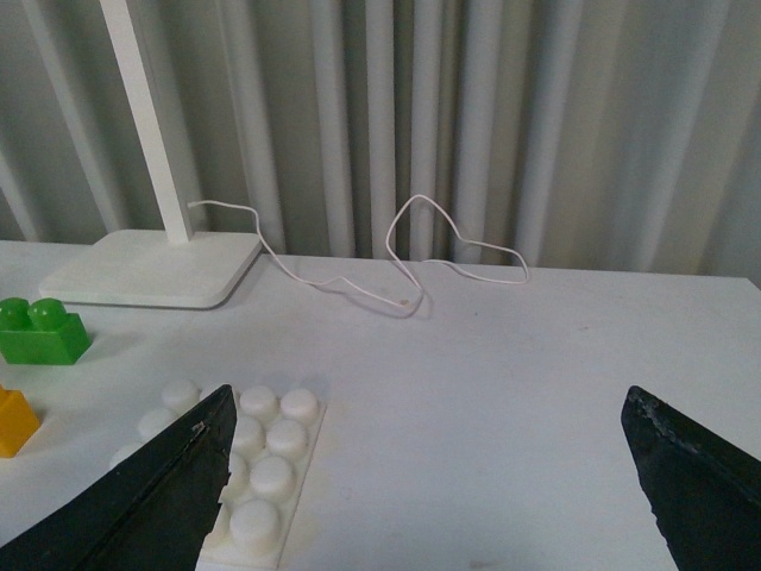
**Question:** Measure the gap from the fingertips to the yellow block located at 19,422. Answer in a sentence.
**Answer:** The Euclidean distance from the gripper fingertips to the yellow block located at 19,422 is 37.3 centimeters.

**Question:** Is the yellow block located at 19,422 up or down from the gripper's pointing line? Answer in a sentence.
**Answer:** In the gripper frame, pointing straight at the yellow block located at 19,422 requires the gripper to move down.

